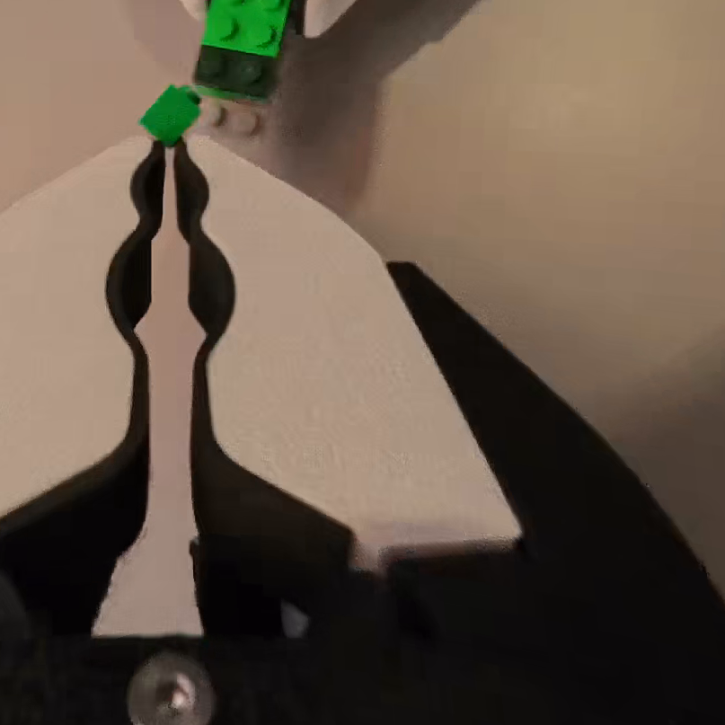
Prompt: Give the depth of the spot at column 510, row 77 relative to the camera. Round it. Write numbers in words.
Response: seventeen centimetres

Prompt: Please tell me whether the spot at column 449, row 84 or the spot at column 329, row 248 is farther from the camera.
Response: the spot at column 449, row 84

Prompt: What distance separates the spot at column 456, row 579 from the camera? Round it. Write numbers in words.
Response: seven centimetres

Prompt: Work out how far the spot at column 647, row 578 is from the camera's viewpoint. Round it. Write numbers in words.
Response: eight centimetres

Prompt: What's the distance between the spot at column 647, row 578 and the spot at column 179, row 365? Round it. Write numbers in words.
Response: twelve centimetres

